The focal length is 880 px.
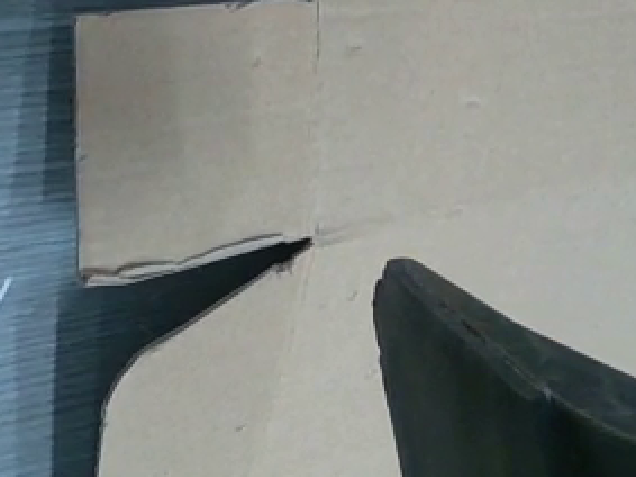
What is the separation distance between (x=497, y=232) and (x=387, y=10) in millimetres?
91

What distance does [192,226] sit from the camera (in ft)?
0.613

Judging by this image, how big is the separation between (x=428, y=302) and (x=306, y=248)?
0.097m

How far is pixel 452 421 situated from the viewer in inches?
4.48

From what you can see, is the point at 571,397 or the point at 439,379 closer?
the point at 571,397

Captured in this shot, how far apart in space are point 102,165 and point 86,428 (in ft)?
0.271

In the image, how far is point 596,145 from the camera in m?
0.270

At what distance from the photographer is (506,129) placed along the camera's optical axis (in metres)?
0.243

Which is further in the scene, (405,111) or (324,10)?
(405,111)

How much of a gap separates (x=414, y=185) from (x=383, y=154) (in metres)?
0.017

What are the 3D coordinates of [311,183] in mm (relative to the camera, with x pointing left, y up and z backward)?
(2, 13, -212)

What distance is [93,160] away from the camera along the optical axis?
161 mm

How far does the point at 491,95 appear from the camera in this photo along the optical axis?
232 mm

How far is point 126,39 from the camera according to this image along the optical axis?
6.25 inches

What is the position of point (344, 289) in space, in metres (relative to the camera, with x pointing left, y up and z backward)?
(-0.007, -0.013, -0.240)

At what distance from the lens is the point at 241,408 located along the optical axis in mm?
234

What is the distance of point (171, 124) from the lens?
6.85 inches

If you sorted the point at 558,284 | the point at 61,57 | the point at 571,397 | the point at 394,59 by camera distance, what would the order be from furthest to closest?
the point at 558,284, the point at 394,59, the point at 61,57, the point at 571,397

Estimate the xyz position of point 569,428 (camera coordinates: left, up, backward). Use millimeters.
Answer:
(-22, -16, -83)

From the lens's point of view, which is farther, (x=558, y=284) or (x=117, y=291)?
(x=558, y=284)

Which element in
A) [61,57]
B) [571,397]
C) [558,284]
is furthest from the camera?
[558,284]

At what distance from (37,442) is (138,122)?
0.292ft

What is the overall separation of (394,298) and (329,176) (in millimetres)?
78
